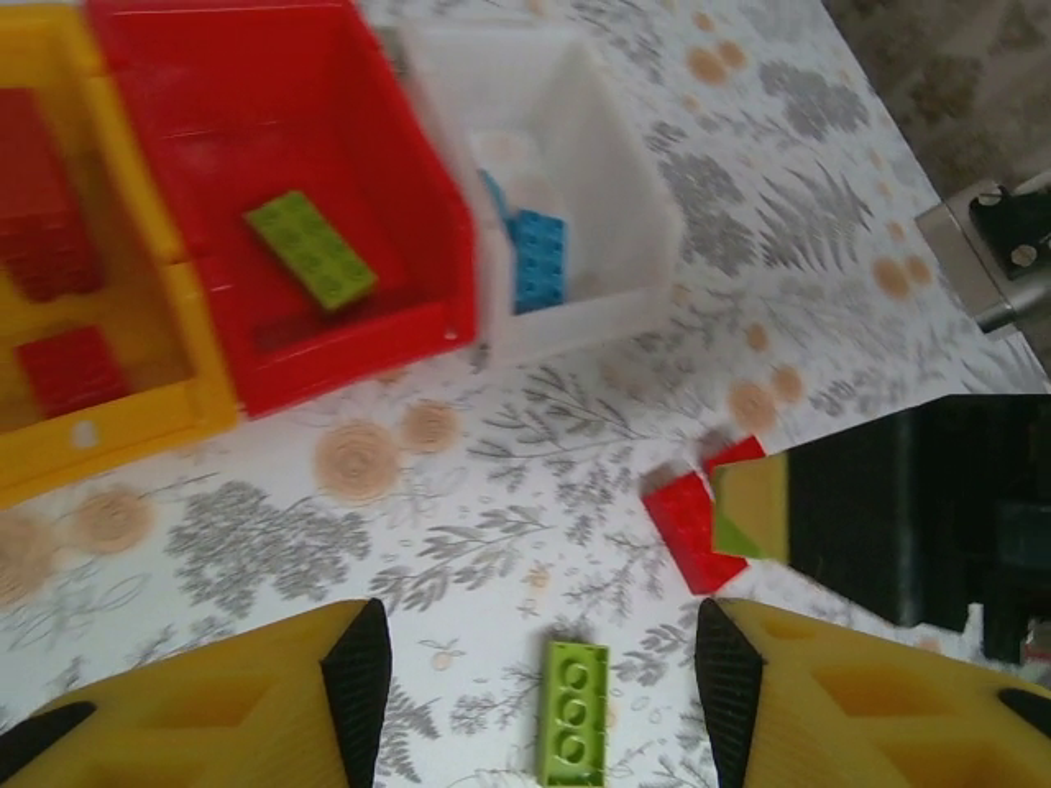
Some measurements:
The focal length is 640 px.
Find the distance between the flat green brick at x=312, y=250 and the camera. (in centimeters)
It's 32.3 centimeters away.
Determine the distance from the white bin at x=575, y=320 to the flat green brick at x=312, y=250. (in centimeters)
About 14.1 centimeters apart.
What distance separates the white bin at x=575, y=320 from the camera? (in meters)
That's 0.348 meters.
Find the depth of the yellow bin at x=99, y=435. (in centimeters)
Maybe 24.7 centimeters.
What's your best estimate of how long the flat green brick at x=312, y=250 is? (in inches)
Roughly 2.6 inches.
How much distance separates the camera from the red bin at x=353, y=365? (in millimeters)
Looks like 299 millimeters.
